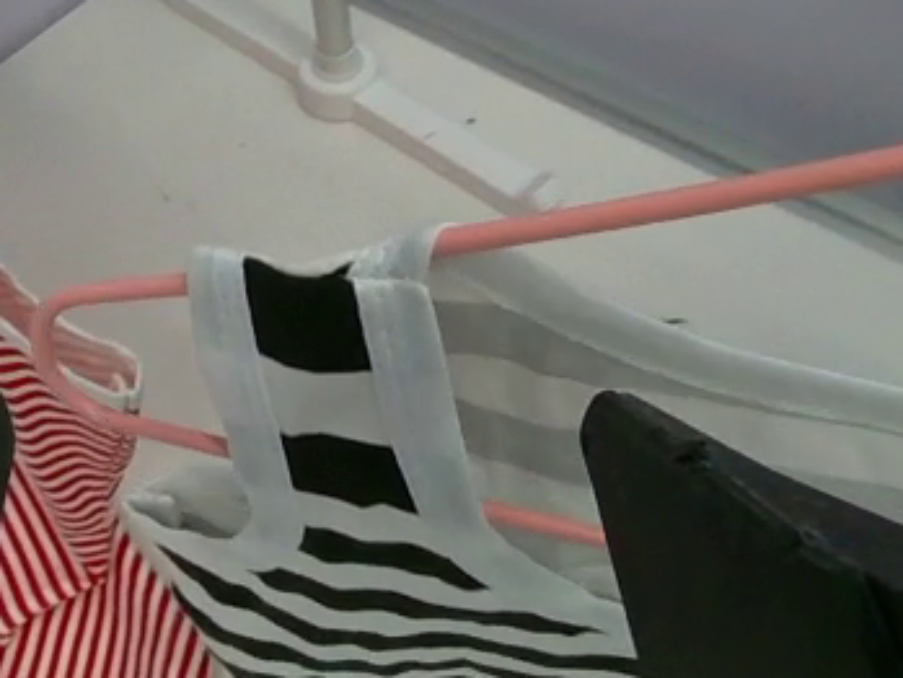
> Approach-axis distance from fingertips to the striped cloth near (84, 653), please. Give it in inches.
About 4.1 inches
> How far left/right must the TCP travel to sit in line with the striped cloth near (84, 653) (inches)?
Left by 4.5 inches
